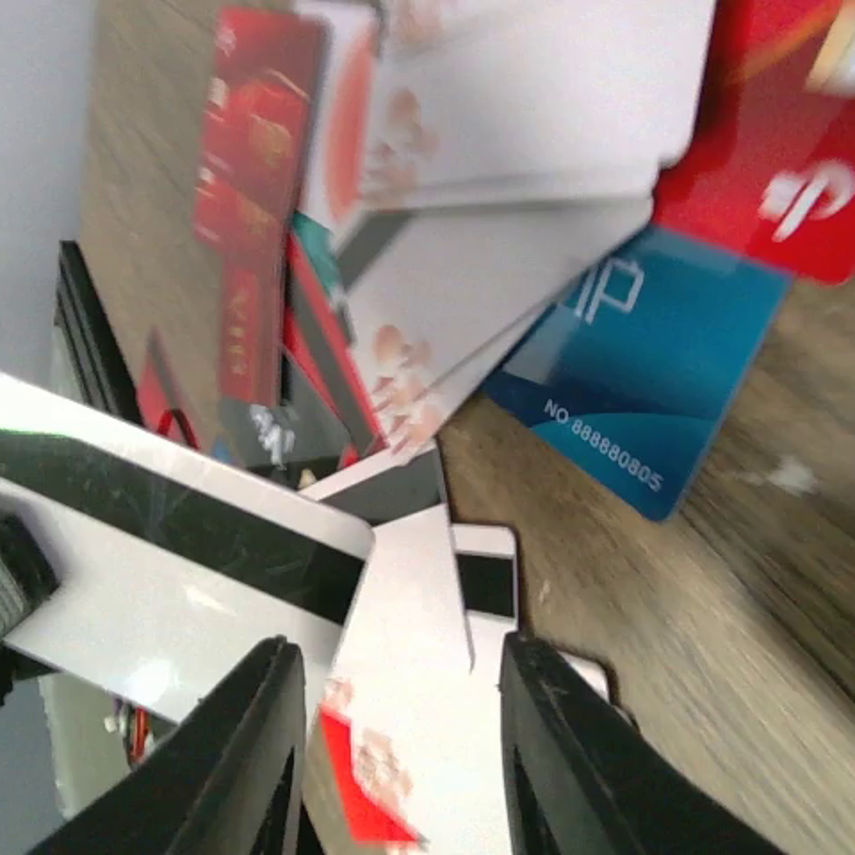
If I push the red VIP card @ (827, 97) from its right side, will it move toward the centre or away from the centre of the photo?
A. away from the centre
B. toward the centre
B
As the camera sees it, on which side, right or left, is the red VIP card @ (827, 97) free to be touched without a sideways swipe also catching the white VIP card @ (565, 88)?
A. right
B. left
A
